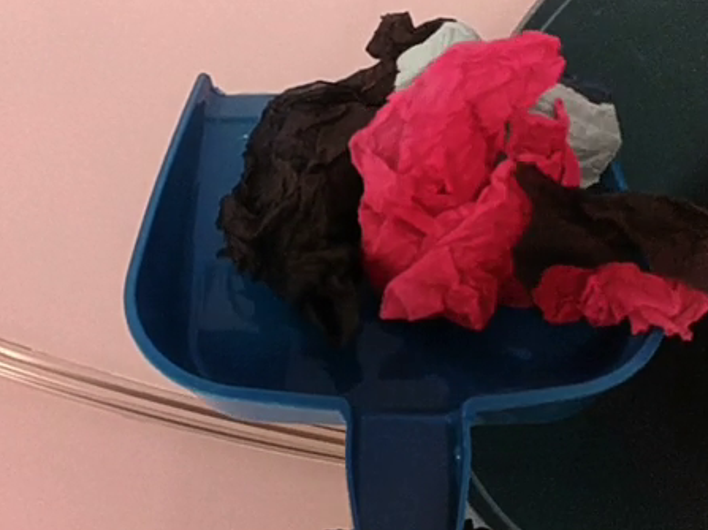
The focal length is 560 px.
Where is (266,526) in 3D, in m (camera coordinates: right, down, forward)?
(-0.099, 0.284, 0.563)

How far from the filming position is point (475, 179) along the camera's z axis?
0.112 m

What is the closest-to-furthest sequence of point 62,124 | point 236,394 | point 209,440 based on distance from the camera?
point 236,394, point 62,124, point 209,440

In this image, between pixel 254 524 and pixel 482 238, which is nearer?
pixel 482 238

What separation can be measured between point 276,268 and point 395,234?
0.102ft

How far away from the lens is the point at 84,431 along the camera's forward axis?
53.9 centimetres

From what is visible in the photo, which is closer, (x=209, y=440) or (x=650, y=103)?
(x=650, y=103)

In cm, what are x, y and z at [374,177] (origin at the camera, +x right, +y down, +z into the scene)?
(0.4, -1.8, 11.5)

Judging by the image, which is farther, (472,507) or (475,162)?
(472,507)

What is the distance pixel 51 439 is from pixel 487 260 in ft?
1.840

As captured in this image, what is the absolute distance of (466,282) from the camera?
111 millimetres

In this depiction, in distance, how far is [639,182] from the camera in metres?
0.265

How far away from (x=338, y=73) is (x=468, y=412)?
311 millimetres

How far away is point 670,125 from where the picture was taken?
0.246m

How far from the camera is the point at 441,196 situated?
4.44 inches

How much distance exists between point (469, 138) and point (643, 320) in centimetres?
5.1

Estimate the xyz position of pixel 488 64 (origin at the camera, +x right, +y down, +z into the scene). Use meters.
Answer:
(0.027, -0.042, 0.108)

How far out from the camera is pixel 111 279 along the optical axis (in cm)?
48.3

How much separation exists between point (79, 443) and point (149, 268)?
515 mm

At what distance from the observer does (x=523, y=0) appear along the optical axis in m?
0.325

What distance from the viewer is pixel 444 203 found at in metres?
0.113

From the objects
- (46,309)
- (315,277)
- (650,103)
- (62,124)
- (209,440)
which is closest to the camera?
(315,277)

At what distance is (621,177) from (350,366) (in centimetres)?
8.5
